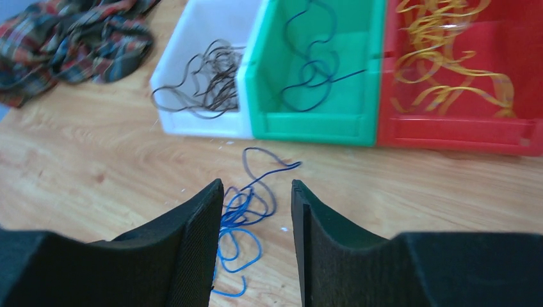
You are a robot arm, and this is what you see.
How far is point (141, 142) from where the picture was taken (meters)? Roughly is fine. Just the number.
0.38
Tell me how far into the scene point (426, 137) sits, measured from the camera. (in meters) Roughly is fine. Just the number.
0.23
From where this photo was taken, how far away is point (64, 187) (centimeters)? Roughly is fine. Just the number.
40
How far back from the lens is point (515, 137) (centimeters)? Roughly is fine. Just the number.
21
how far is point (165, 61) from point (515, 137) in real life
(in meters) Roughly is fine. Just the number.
0.34
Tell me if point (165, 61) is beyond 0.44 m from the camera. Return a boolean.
false
